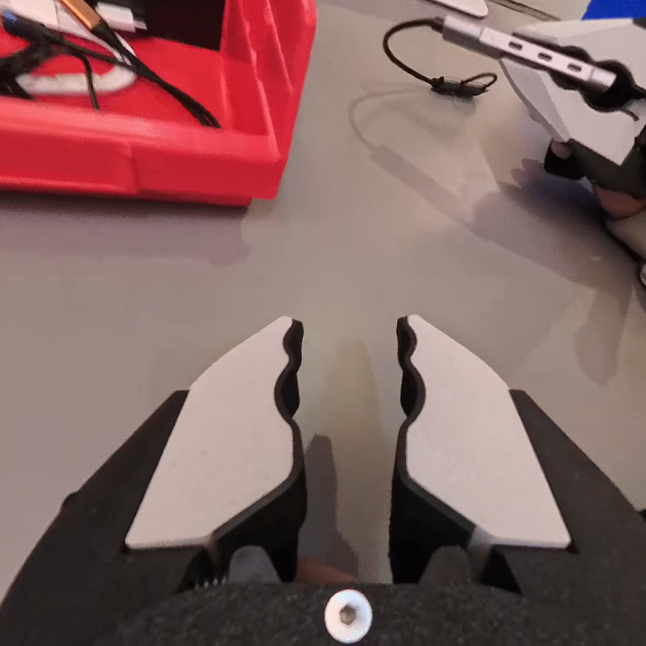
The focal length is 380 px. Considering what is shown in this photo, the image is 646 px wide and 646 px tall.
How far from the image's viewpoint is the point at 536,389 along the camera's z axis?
0.743 feet

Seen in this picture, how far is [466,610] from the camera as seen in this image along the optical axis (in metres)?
0.045

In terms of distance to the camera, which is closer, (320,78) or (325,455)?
(325,455)

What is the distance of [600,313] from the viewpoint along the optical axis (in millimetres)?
278

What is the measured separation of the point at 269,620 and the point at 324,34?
1.337 feet

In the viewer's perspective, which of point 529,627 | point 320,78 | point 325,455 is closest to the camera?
point 529,627

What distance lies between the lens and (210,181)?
187 mm

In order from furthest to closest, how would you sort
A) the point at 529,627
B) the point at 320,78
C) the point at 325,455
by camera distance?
the point at 320,78
the point at 325,455
the point at 529,627

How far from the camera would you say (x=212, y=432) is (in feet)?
0.269

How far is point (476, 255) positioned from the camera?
269 mm

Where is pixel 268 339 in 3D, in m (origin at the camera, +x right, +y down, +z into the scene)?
(-0.015, 0.005, 0.113)

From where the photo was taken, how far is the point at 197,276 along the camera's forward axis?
203 millimetres

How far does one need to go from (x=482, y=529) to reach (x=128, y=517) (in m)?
0.059

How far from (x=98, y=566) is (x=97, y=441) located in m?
0.113

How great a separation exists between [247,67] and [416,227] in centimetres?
13.5

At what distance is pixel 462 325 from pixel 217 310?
0.146 metres

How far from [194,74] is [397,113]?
0.508ft

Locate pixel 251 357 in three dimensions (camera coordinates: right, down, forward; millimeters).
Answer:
(-19, 10, 106)

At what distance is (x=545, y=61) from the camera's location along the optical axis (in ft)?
0.739

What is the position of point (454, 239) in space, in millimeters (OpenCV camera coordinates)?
(96, -59, 271)

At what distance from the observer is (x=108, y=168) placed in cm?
17.1

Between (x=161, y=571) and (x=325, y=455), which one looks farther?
(x=325, y=455)

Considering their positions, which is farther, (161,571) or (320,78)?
(320,78)
